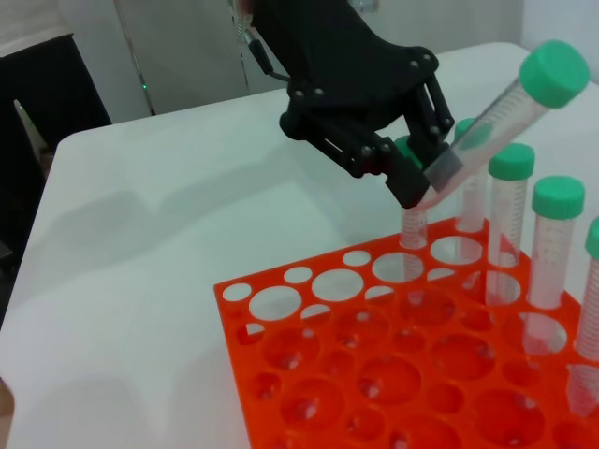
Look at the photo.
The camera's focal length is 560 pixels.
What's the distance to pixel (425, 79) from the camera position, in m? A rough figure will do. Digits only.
0.29
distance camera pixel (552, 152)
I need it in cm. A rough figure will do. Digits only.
53
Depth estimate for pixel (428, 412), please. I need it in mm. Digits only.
245
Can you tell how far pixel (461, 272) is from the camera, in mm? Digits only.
321
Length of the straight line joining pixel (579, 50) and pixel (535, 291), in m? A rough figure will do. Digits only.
0.49
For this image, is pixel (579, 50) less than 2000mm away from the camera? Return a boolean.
True
